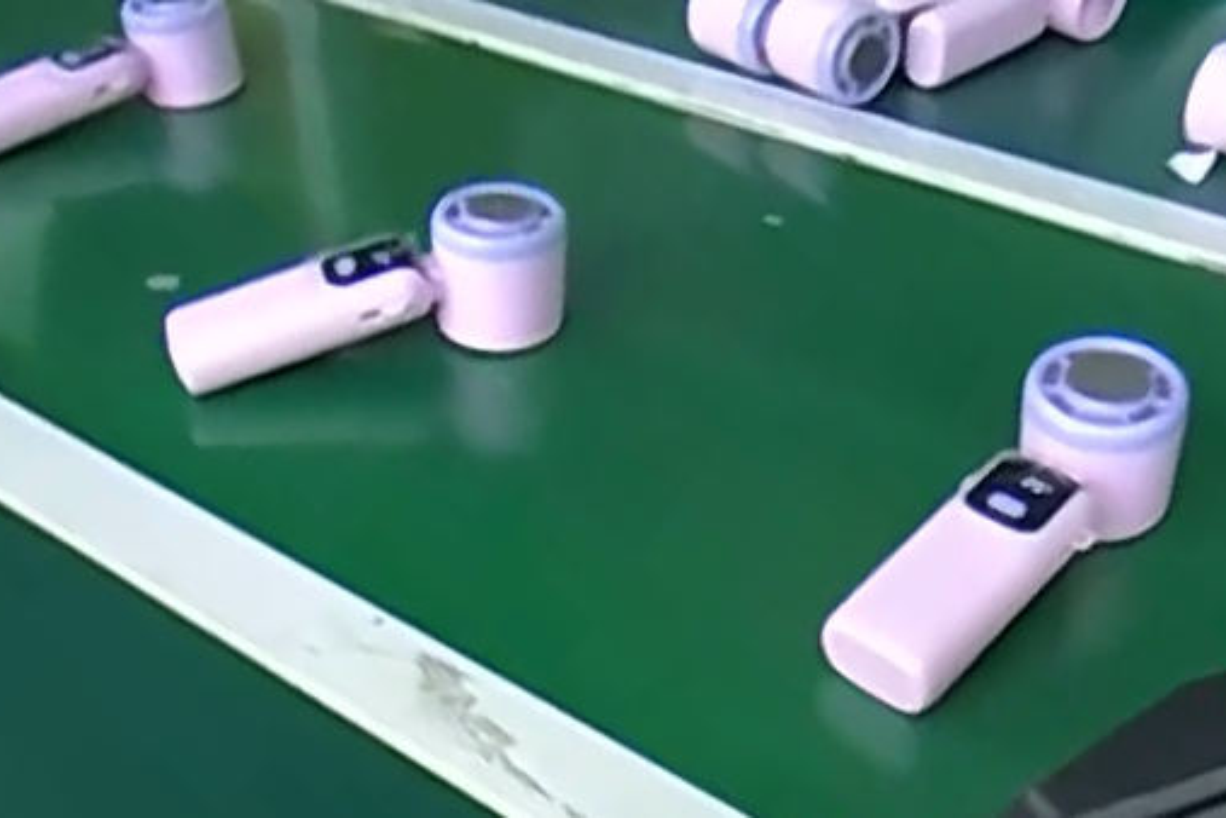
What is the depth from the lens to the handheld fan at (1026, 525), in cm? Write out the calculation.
Edge pixels: (1166, 355), (887, 705)
Physical size parallel to the image plane ≈ 15.4 cm
Apparent size = √((1166 − 887)² + (705 − 355)²) = 448 px
Focal length ≈ 1510 px
Depth = focal length × physical size / apparent size = 1510 × 15.4 / 448 = 51.9 cm
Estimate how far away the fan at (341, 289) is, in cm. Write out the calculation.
Edge pixels: (164, 315), (567, 260)
Physical size parallel to the image plane ≈ 17.2 cm
Apparent size = √((567 − 164)² + (315 − 260)²) = 407 px
Depth = focal length × physical size / apparent size = 1510 × 17.2 / 407 = 63.8 cm
